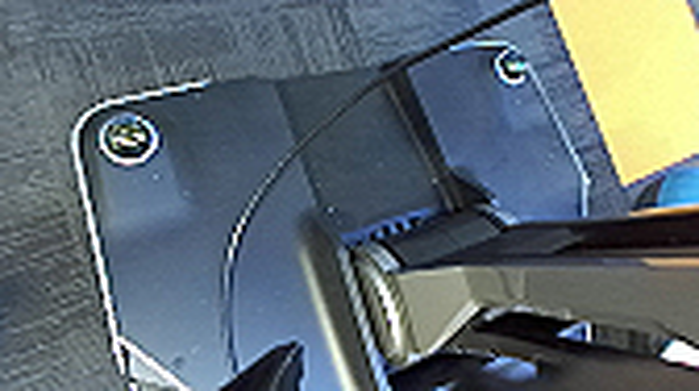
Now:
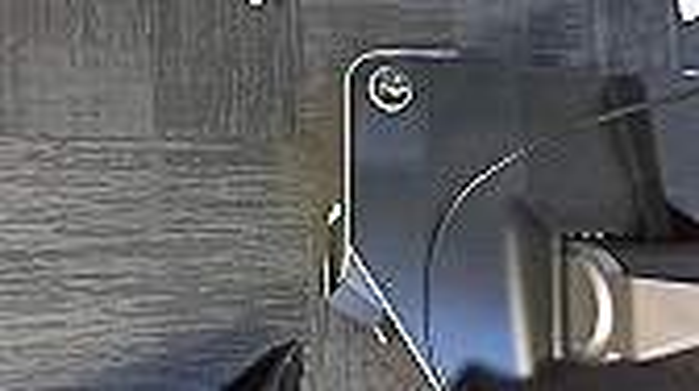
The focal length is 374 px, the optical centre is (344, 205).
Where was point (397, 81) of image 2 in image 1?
[133, 129]
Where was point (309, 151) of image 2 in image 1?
hidden
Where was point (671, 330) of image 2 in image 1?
[438, 320]
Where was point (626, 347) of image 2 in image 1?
[416, 345]
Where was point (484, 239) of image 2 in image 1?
[280, 269]
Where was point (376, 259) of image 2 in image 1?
[157, 342]
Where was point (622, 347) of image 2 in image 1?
[414, 346]
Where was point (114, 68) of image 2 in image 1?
out of view
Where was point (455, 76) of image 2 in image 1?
[206, 106]
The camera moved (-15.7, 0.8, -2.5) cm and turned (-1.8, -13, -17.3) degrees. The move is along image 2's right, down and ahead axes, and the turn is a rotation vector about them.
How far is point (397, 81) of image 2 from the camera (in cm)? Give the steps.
Match in image 1: (133, 129)
Lens distortion: small
Corrected for the turn = (133, 129) rotated by (1.8, 13, 17.3) degrees = (261, 81)
Parallax in x = 261 − 397 = -136 px
Pixels from centre = 261 − 344 = -83 px
Depth = (focal length × move right − pixels from centre × move ahead) ÷ parallax = (374 × (-15.7) − (-83) × (-2.5)) ÷ (-136) = (-5871.8 − 207.5) ÷ (-136) = -6079.3 ÷ (-136) = 44.7 cm
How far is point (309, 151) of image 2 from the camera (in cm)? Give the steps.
Match in image 1: hidden, so can't triangulate
Estimated depth ≈ 70.6 cm
